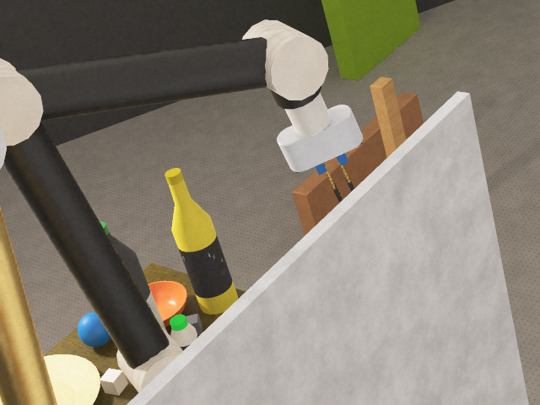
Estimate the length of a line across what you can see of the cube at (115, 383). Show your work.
Real size ~ 4.4 cm
Endpoints: (104, 374), (123, 389)
Size in the image = sqrt((123 - 104)**2 + (389 - 374)**2) = 24 px
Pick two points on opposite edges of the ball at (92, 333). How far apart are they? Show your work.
Real size ~ 6.2 cm
Endpoints: (82, 317), (100, 345)
Size in the image = sqrt((100 - 82)**2 + (345 - 317)**2) = 33 px
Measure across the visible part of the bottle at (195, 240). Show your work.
Real size ~ 7.5 cm
Endpoints: (178, 247), (216, 233)
Size in the image = sqrt((216 - 178)**2 + (247 - 233)**2) = 40 px
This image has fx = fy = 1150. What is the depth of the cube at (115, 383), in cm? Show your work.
Depth = focal length * real size / size in the image = 1150 * 4.4 / 24 = 210.8 cm
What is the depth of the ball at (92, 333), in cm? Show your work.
Depth = focal length * real size / size in the image = 1150 * 6.2 / 33 = 216.1 cm
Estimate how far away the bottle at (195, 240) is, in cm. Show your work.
Depth = focal length * real size / size in the image = 1150 * 7.5 / 40 = 215.6 cm
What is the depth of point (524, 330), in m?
3.02
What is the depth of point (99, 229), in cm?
176.2
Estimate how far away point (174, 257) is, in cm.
375.3
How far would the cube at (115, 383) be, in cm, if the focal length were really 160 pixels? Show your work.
Depth = focal length * real size / size in the image = 160 * 4.4 / 24 = 29.3 cm
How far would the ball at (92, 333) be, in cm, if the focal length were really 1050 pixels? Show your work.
Depth = focal length * real size / size in the image = 1050 * 6.2 / 33 = 197.3 cm
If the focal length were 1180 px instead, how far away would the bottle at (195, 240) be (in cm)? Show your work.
Depth = focal length * real size / size in the image = 1180 * 7.5 / 40 = 221.2 cm
